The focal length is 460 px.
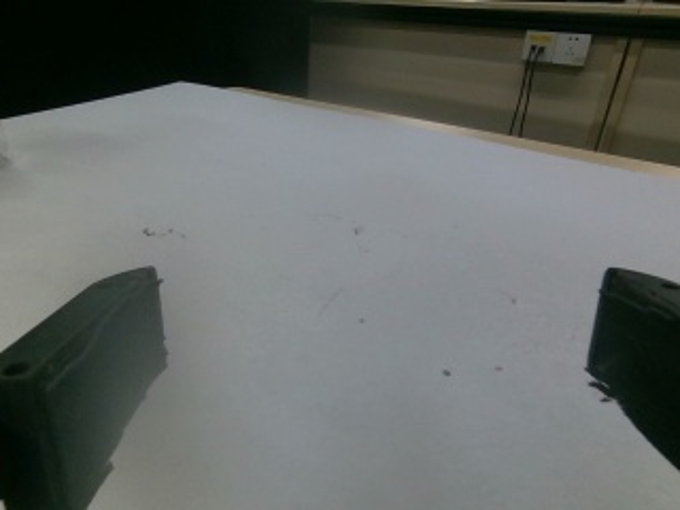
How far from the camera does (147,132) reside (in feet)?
1.53

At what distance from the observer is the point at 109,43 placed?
0.85m

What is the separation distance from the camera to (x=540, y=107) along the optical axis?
140.0cm

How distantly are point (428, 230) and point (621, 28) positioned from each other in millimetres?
1254

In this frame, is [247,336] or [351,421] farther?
[247,336]

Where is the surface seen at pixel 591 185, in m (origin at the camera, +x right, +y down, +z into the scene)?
(0.191, -0.052, 0.351)

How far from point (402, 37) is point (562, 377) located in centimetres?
155.3

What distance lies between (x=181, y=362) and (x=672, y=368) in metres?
0.17

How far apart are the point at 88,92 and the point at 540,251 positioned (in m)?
0.87

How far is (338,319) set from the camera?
216 millimetres

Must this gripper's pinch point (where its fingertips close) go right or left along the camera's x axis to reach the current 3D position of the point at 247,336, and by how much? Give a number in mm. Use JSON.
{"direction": "left", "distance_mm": 48}

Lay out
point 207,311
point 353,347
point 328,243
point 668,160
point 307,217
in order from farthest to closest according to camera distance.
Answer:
point 668,160 > point 307,217 > point 328,243 > point 207,311 > point 353,347

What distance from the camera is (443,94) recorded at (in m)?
1.55

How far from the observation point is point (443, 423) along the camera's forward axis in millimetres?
167

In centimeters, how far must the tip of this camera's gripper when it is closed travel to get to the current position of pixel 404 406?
8.1

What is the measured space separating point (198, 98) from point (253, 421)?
518mm

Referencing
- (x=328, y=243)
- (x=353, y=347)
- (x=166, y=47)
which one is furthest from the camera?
(x=166, y=47)

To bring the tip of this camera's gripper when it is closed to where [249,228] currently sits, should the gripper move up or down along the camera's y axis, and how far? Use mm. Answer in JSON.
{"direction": "up", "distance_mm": 23}

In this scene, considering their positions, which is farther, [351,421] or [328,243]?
[328,243]

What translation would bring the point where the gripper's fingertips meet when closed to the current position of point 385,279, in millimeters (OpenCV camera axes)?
(17, 7, 132)

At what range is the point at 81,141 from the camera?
17.52 inches

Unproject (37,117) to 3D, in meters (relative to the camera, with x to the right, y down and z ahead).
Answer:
(-0.347, -0.157, 0.520)

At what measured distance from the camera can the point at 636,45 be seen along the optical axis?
47.39 inches

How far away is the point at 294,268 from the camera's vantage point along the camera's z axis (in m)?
0.25

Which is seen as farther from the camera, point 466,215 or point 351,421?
point 466,215

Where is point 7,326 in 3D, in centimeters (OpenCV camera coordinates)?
(-15.4, 3.3, 21.0)

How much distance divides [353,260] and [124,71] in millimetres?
842
